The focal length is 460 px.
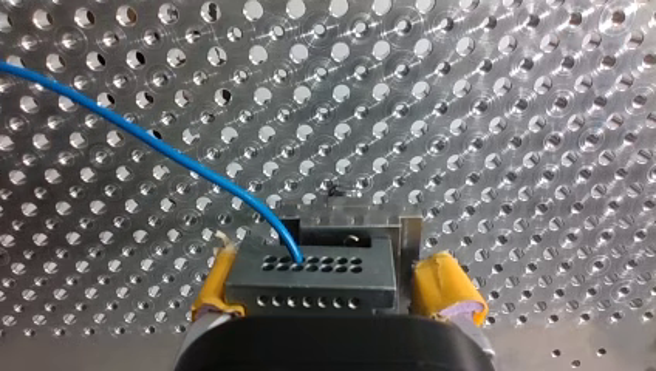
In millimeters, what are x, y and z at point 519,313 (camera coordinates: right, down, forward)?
(120, 73, 297)

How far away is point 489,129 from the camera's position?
24.4 centimetres

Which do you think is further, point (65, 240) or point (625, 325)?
point (625, 325)

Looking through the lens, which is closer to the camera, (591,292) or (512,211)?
(512,211)

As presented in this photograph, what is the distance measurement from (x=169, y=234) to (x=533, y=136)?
209mm

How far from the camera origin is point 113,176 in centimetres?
25.7

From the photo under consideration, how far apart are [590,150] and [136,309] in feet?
0.927

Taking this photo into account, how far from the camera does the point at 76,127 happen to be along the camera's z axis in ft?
0.804

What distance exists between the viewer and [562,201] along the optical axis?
10.31 inches

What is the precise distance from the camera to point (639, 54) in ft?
0.743

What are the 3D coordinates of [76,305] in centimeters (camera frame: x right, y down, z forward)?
(-16.1, 6.8, 29.8)

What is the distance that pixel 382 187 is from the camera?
259 mm

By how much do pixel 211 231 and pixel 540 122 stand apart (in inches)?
7.52

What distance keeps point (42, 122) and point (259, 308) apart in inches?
6.71

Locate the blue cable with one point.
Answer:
[155, 142]

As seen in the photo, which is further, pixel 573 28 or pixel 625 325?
pixel 625 325

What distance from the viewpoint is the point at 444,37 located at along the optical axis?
0.735 ft

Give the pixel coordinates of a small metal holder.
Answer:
(372, 221)

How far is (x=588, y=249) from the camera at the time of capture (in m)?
0.277

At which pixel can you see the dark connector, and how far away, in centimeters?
(310, 271), 15.9 centimeters
